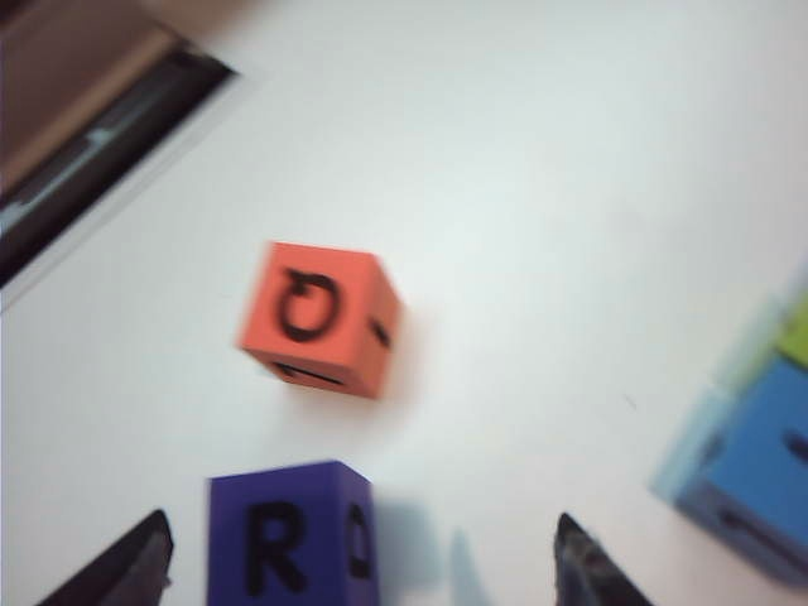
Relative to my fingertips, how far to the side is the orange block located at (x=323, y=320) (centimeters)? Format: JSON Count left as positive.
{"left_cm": 2.9}

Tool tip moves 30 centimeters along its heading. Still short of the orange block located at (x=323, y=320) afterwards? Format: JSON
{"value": false}

